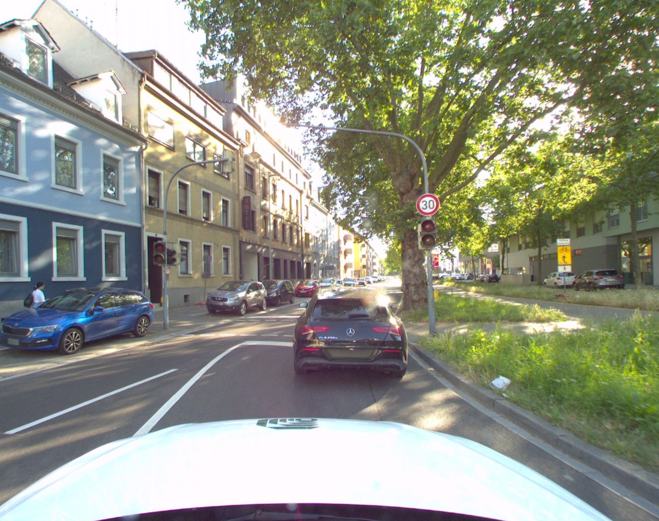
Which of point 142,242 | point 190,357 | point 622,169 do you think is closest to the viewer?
point 190,357

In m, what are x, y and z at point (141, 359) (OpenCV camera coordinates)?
(-4.08, 2.11, 7.45)

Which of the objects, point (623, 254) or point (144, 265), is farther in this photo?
point (623, 254)

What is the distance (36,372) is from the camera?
648cm

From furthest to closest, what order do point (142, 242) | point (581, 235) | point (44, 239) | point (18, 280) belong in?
point (581, 235) → point (142, 242) → point (44, 239) → point (18, 280)

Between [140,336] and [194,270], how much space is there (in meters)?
10.7

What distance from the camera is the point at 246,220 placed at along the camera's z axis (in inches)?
1082

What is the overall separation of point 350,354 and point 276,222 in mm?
31195

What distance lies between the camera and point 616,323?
24.6 feet

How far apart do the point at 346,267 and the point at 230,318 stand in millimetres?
59084

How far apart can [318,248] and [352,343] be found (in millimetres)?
46793

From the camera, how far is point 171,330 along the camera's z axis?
11953mm

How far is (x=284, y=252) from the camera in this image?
37.0 meters

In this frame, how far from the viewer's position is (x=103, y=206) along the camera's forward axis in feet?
47.6

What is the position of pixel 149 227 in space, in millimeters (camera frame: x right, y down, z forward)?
(-8912, -1595, 17305)

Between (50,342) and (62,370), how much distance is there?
166 centimetres

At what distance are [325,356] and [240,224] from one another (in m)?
23.3

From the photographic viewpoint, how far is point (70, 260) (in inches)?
528

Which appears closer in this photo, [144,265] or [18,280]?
[18,280]

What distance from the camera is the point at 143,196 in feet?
55.4

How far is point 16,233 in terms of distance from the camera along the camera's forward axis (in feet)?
36.6

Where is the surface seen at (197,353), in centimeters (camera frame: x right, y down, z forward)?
(-299, 204, 792)

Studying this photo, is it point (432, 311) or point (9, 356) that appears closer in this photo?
point (9, 356)
